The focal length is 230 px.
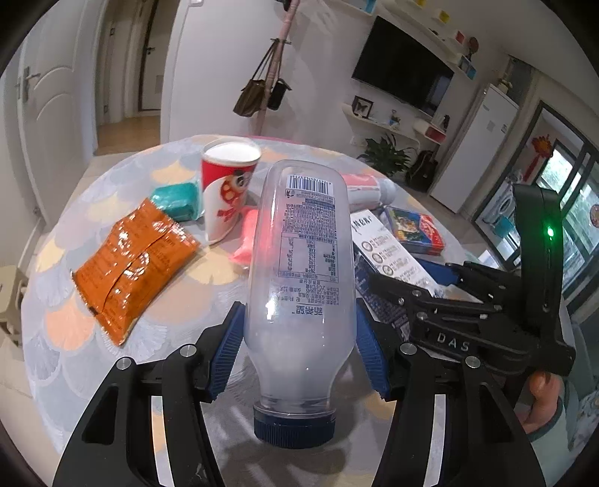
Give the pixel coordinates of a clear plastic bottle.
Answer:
(299, 270)

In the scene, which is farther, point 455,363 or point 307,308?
point 307,308

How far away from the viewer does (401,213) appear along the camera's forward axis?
0.28 metres

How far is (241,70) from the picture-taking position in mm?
1161

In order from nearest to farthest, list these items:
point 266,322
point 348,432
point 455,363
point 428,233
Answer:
point 455,363 < point 266,322 < point 348,432 < point 428,233

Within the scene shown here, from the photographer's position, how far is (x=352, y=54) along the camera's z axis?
1.24 m

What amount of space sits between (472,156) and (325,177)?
9.152 ft

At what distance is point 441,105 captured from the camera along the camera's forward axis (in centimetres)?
173.3

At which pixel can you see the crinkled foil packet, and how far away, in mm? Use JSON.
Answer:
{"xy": [131, 262], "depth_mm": 143}

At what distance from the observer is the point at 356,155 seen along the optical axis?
6.631ft

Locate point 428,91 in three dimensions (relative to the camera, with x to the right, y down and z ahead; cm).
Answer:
(120.6, -146.8, 152.7)

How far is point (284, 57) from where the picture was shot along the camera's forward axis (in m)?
1.19

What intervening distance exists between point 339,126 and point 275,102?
709 mm

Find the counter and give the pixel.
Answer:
(75,330)

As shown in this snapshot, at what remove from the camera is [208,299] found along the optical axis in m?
0.16

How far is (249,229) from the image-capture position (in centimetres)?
18.6

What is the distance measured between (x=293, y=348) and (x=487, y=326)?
10.8cm

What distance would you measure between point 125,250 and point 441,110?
2.77 meters

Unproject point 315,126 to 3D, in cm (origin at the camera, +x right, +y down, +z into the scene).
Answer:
(13.0, -99.2, 169.3)

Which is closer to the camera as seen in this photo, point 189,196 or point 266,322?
point 266,322
